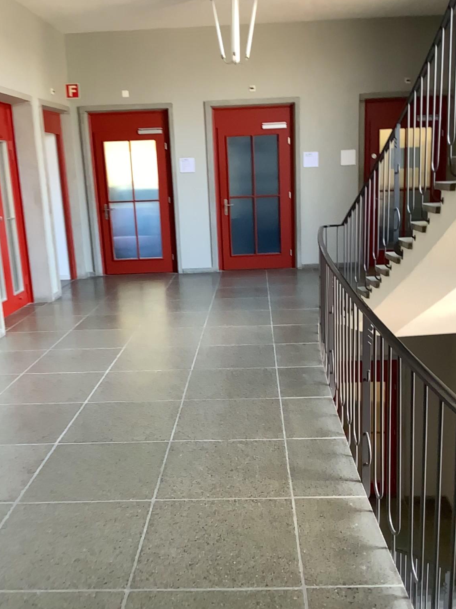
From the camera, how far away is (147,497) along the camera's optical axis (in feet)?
10.4

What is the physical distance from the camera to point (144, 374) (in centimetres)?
499

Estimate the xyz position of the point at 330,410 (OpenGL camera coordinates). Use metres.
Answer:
(0.68, -0.70, -4.18)

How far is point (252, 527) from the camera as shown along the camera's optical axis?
2.90 meters

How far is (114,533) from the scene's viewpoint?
9.43ft

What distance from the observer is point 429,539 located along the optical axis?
210 centimetres

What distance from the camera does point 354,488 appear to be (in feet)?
10.5

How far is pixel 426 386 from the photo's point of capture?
7.10ft

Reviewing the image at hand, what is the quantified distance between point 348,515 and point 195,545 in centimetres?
73

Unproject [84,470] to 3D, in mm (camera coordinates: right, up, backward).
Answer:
(-779, -904, -3478)

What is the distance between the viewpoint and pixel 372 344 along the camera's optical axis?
9.72ft

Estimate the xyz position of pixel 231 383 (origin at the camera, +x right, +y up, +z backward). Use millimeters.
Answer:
(28, -587, -4731)

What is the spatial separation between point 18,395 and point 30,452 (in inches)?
39.3

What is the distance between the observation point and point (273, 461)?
3.52 m
